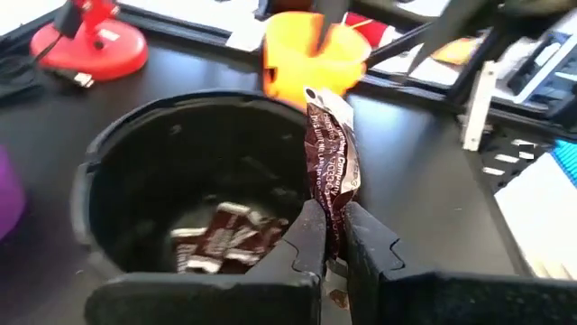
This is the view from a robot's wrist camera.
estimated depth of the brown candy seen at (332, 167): 107 millimetres
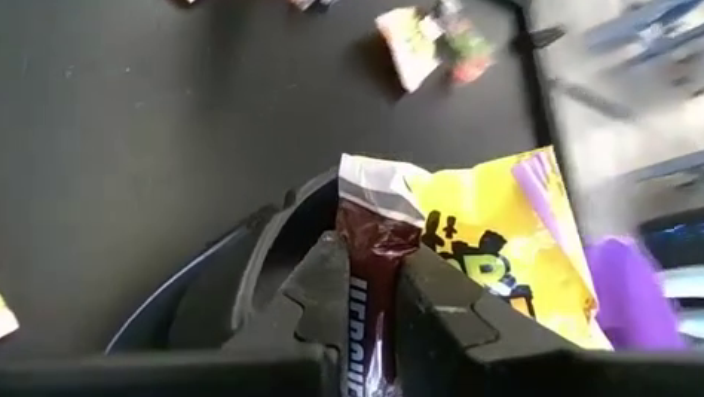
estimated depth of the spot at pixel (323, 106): 410 millimetres
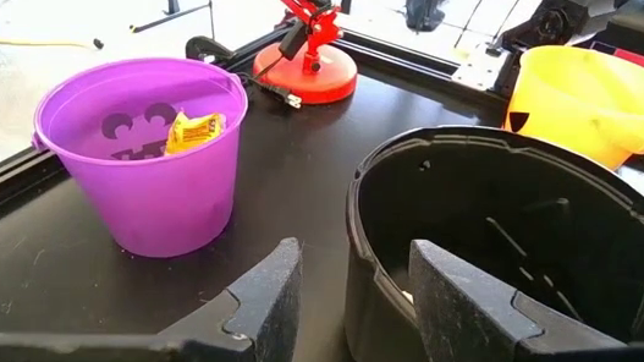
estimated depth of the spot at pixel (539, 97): 380 millimetres
